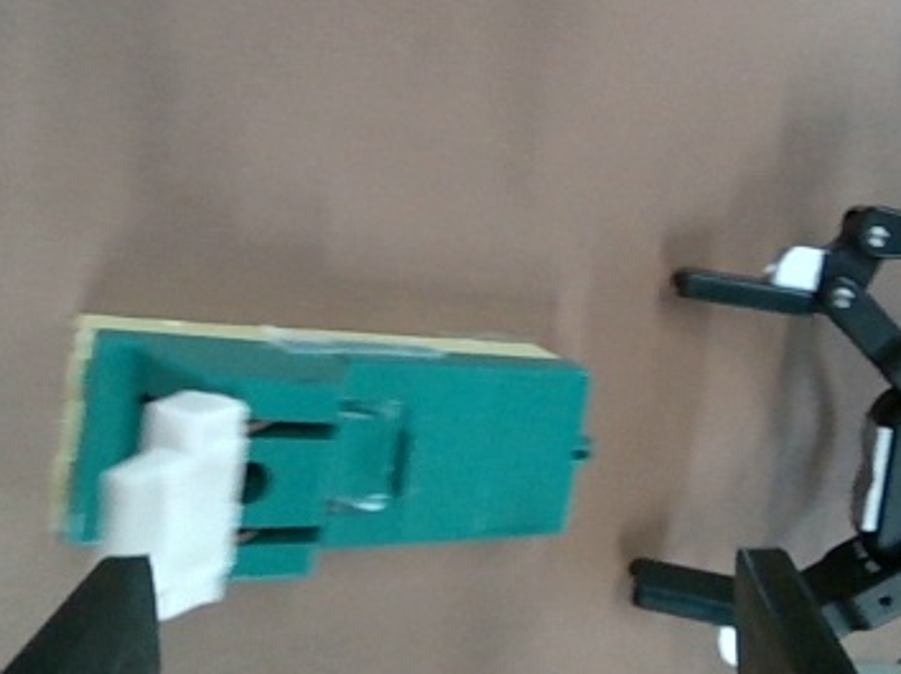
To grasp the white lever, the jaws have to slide left.
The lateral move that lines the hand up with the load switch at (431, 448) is 7 mm to the left.
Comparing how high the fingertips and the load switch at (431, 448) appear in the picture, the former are lower.
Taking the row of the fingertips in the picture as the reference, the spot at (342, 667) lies below it.
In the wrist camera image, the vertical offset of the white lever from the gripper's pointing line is 9 mm up.
